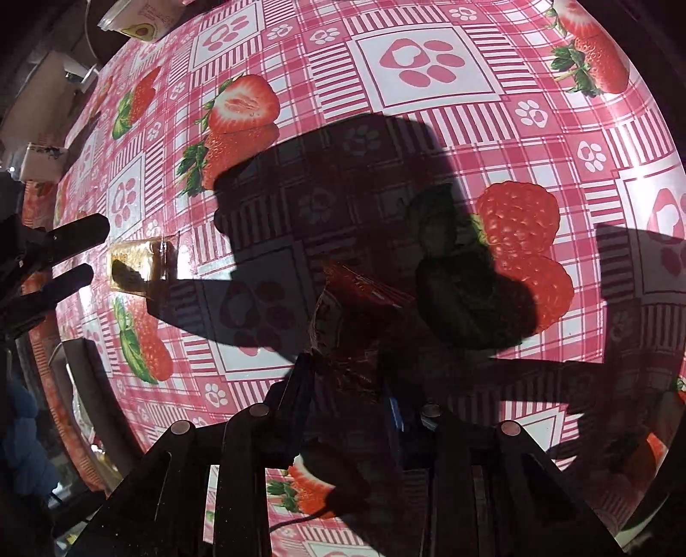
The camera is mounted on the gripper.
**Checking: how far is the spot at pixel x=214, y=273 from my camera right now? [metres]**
About 0.177 metres.

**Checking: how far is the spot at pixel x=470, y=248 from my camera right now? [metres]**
About 0.139 metres.

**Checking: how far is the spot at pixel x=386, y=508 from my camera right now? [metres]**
About 0.163 metres.

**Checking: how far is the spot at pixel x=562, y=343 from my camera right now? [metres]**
About 0.126 metres.

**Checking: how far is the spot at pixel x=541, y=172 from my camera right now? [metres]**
About 0.121 metres.

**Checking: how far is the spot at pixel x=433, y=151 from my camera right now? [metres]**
About 0.138 metres.

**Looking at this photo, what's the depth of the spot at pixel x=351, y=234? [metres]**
About 0.154 metres.

